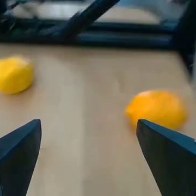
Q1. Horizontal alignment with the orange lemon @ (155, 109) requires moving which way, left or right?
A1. right

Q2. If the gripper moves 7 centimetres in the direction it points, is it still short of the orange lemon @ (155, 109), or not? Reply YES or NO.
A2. YES

